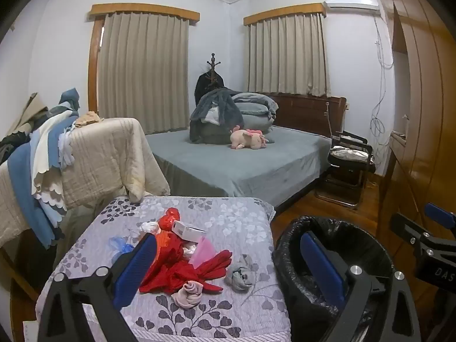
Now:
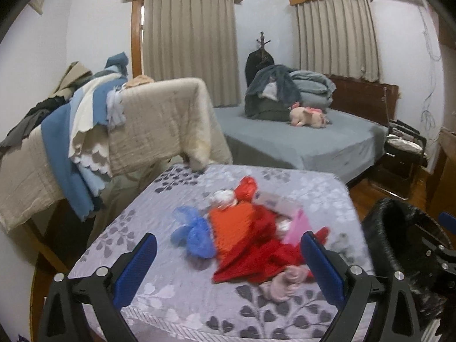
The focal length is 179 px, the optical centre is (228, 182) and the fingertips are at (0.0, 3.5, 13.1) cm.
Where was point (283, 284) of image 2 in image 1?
[185, 295]
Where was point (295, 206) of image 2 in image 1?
[199, 234]
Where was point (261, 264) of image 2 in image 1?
[168, 279]
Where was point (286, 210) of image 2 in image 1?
[190, 238]
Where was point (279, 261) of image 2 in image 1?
[181, 277]
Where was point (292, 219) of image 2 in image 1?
[197, 244]
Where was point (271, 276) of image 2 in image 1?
[177, 289]
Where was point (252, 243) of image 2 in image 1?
[162, 264]
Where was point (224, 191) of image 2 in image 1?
[149, 222]
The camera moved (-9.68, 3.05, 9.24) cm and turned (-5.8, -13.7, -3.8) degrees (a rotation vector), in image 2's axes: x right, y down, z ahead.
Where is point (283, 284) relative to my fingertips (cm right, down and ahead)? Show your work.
Same point in image 1: (185, 295)
Lens distortion: too large to triangulate
Estimated depth ≈ 20.4 cm
Right of the camera ≈ 7.4 cm
Down from the camera ≈ 13.8 cm
From the fingertips = (right, down, depth) − fingertips = (7.4, 13.8, 20.4) − (0.0, 3.5, 13.1) = (7.4, 10.3, 7.3) cm
If I closed now, would that point be between the fingertips? no
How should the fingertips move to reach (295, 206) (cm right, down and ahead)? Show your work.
Same point in image 1: (199, 234)
Lens distortion: too large to triangulate
Estimated depth ≈ 29.7 cm
Right of the camera ≈ 11.7 cm
Down from the camera ≈ 4.2 cm
From the fingertips = (right, down, depth) − fingertips = (11.7, 4.2, 29.7) − (0.0, 3.5, 13.1) = (11.7, 0.7, 16.6) cm
If I closed now, would that point be between the fingertips? no
